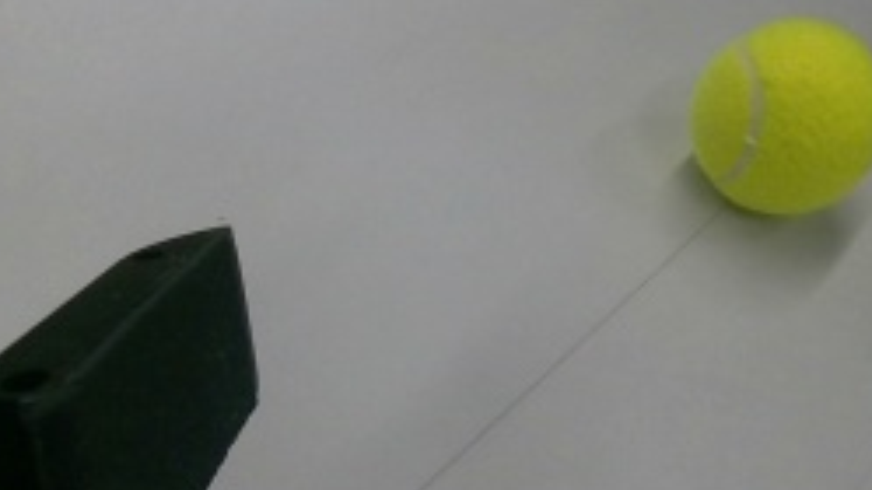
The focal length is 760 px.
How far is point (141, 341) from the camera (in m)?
0.074
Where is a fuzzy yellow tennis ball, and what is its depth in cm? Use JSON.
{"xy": [793, 85], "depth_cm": 23.8}
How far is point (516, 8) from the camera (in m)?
0.337
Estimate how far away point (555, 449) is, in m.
0.219
